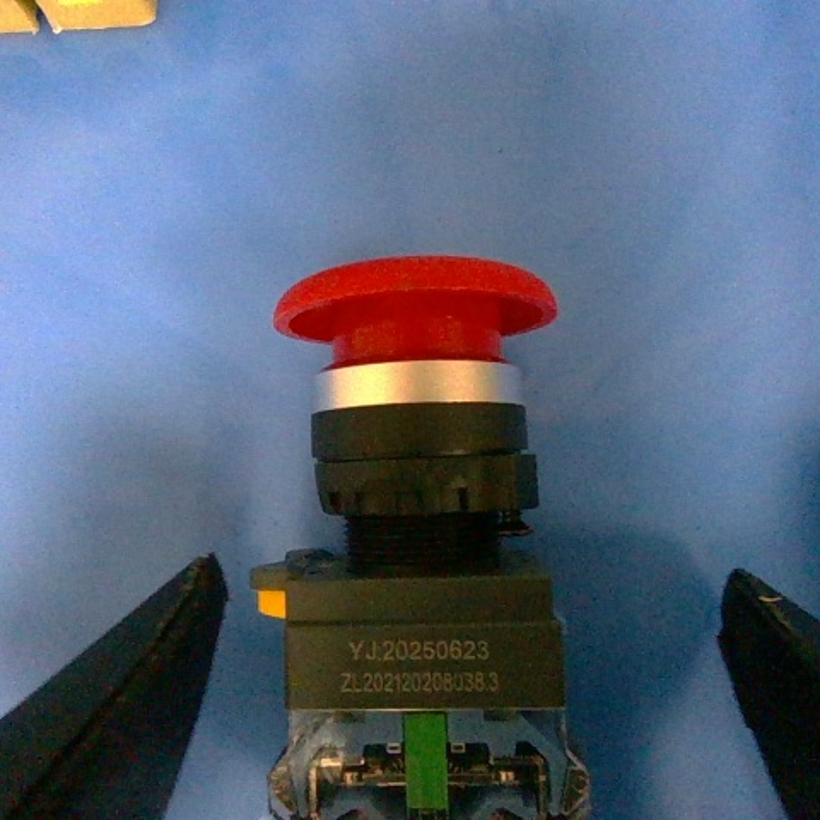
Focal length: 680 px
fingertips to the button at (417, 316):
1.6 in
